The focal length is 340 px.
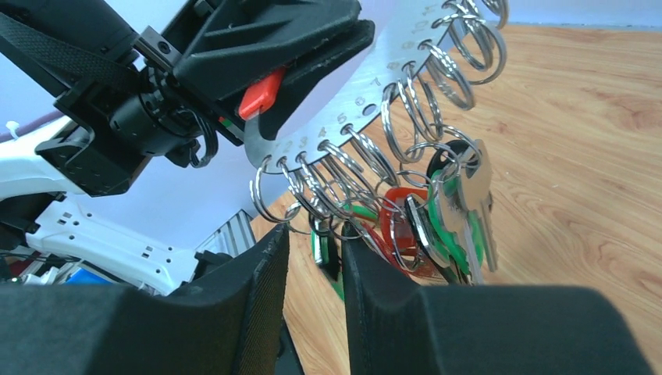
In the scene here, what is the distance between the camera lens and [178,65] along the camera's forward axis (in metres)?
0.148

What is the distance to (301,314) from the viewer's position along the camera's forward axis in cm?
51.8

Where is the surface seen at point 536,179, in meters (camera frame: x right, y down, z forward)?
(0.280, -0.008, 0.447)

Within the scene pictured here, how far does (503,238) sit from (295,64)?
0.384m

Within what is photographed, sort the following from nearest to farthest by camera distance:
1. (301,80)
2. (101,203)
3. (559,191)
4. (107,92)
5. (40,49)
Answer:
(301,80) < (40,49) < (107,92) < (559,191) < (101,203)

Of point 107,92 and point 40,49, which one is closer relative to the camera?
point 40,49

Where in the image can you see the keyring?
[390, 58]

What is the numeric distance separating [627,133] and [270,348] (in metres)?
0.519

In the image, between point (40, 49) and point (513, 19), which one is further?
point (513, 19)

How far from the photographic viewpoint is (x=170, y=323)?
0.043 meters

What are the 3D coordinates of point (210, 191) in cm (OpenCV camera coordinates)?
(-27.3, 1.5, 78.0)

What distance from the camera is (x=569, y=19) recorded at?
61.2 cm

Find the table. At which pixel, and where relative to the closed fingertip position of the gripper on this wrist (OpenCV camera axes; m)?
(592, 155), offset (0.344, -0.057, 0.275)

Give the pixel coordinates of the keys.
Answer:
(468, 188)

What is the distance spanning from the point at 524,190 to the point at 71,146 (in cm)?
49.7

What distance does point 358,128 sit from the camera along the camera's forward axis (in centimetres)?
9.9

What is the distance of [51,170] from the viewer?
29.4cm

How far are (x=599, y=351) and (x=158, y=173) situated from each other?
0.786m

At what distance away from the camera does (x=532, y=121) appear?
512 mm

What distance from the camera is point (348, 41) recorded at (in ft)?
0.405
